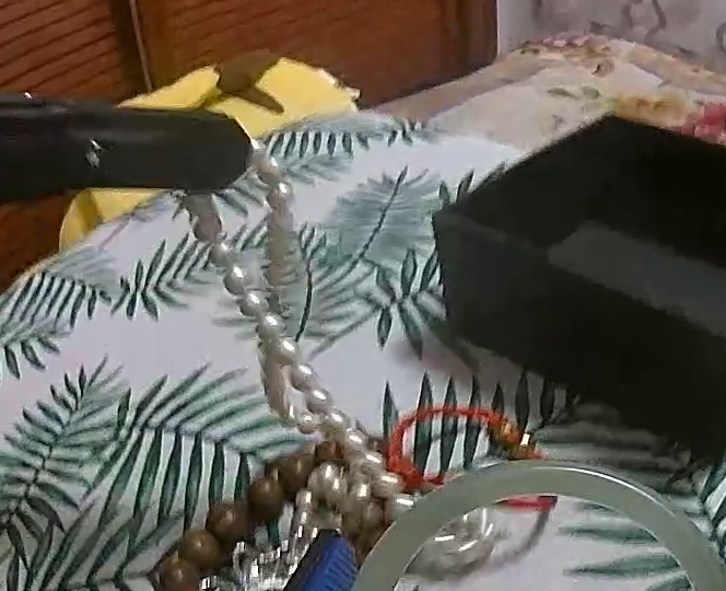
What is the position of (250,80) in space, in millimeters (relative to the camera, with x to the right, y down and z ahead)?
(-146, -259, 788)

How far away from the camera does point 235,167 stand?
0.512 feet

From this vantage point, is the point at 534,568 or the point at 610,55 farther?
the point at 610,55

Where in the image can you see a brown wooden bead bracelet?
(223, 544)

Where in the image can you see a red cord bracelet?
(438, 426)

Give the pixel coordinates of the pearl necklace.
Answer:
(280, 335)

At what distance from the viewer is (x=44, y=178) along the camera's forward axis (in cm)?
12.1

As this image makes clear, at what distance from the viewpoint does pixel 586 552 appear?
0.185 metres

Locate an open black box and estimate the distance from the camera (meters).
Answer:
[605, 313], 0.205 meters

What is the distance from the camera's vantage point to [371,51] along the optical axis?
49.22 inches

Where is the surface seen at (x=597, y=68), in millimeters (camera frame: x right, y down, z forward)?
(457, -480, 1279)

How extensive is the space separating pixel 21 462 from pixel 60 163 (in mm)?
201

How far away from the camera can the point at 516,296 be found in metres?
0.236

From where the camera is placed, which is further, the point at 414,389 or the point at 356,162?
the point at 356,162

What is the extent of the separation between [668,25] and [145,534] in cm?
219.6

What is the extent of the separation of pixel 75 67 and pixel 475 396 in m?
0.866

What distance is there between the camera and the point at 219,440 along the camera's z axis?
25.7 cm

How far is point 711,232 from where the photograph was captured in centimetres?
28.3

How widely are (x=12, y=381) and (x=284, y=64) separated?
1.954 feet

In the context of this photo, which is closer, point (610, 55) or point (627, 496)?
point (627, 496)

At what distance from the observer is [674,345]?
0.617 ft
